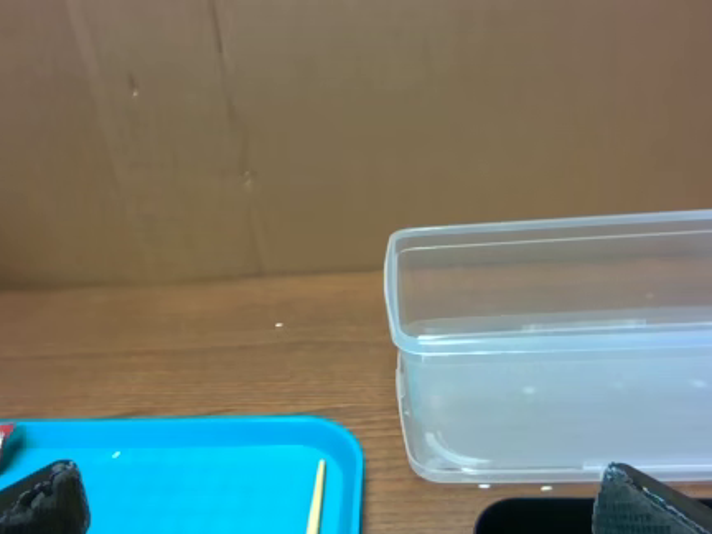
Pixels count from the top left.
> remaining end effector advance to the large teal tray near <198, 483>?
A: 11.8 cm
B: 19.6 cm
B
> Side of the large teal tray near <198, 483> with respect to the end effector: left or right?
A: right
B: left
B
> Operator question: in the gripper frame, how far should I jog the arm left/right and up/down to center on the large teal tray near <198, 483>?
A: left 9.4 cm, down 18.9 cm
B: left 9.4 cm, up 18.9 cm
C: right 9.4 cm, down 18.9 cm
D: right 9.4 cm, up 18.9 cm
A
